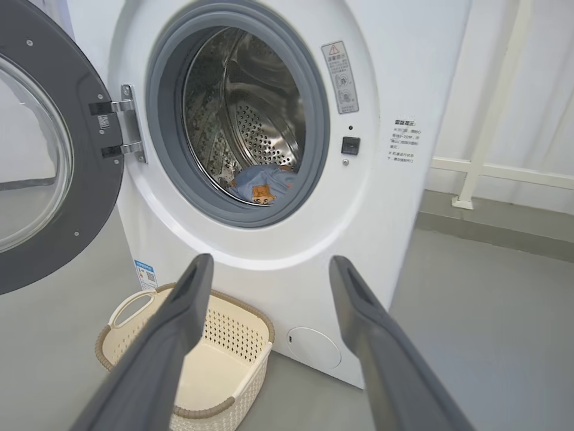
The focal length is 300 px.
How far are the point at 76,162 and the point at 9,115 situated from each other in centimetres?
10.6

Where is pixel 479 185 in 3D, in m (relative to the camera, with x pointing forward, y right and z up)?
(1.089, 0.684, 0.108)

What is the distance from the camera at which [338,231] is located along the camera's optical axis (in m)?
0.41

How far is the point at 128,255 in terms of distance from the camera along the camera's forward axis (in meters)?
0.88

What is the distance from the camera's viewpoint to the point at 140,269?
66.4 cm

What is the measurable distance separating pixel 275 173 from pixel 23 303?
72.7 centimetres

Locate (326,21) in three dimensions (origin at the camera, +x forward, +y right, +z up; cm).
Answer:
(32.1, 4.4, 21.3)

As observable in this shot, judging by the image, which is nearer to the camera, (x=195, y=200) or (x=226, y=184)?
(x=195, y=200)

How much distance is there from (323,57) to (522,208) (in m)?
1.08

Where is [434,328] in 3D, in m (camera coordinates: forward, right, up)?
(0.671, 0.326, -0.249)

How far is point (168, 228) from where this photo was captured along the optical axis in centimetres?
55.6

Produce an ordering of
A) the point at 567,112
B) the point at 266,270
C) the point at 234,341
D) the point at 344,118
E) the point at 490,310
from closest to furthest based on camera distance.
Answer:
1. the point at 344,118
2. the point at 266,270
3. the point at 234,341
4. the point at 490,310
5. the point at 567,112

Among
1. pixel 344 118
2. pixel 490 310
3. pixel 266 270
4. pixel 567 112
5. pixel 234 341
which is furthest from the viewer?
pixel 567 112

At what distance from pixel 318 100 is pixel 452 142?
2.646ft

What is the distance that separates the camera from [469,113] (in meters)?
0.94

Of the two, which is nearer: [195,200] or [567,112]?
[195,200]

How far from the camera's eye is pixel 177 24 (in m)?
0.39

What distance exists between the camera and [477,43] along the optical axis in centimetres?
85.3

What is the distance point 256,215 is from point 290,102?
1.189 feet

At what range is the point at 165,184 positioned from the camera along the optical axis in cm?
53.4

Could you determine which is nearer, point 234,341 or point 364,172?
point 364,172

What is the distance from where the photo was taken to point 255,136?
0.75m
